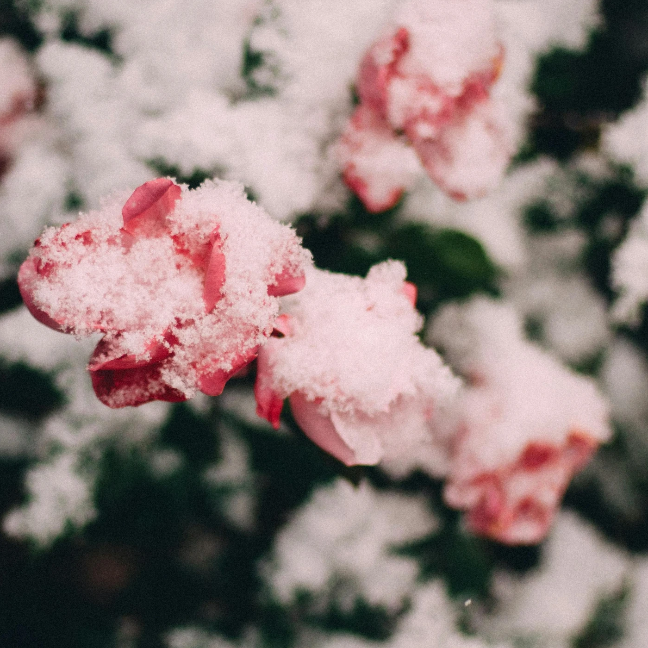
From where the picture was taken, the spot at 100,321 is about 17.5 cm away.
The camera is separated from the pink petal near 133,387 by 18.0 cm.
The snow-covered flower near 166,287 is at a depth of 17.9 cm.
The spot at 201,132 is at a depth of 25.6 cm.
Ranking the spot at 450,71 and the spot at 83,308 by depth, the farther comes out as the spot at 450,71.
The estimated distance from the snow-covered flower near 166,287 to the pink petal near 133,387 is 2.3 cm.
